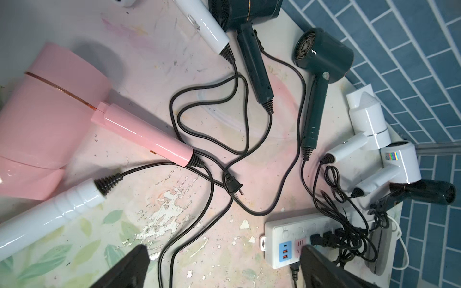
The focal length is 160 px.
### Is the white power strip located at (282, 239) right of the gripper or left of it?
right

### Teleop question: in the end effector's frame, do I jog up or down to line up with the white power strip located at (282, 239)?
down

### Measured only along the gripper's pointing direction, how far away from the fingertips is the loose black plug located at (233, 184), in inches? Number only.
6.8

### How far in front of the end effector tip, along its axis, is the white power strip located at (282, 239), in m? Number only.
0.152

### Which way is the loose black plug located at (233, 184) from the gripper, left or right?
right

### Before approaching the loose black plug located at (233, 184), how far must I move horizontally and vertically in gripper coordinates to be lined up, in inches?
0.5 to the right, 3.5 down

